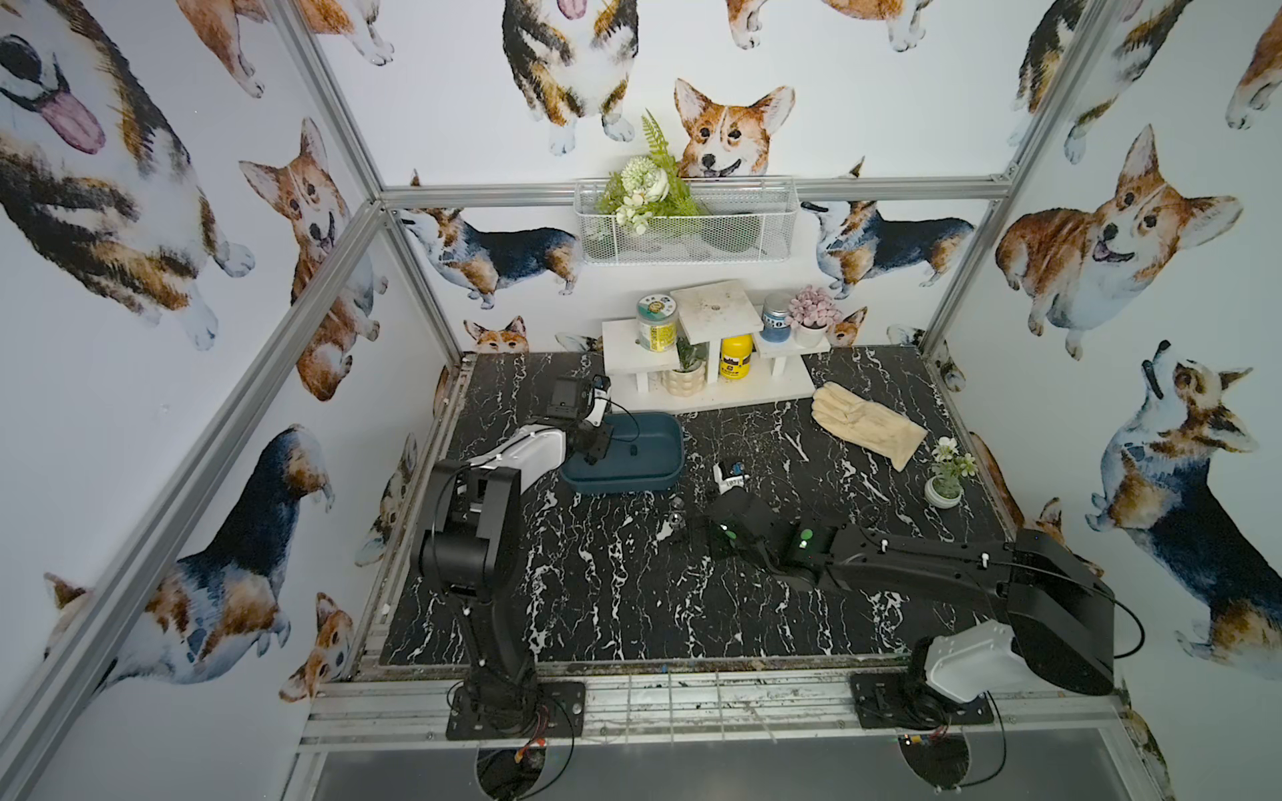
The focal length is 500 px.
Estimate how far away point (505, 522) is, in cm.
51.3
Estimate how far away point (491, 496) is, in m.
0.520
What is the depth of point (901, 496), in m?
0.983
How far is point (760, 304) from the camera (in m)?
1.006
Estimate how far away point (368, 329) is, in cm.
91.6
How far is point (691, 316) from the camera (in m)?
0.988
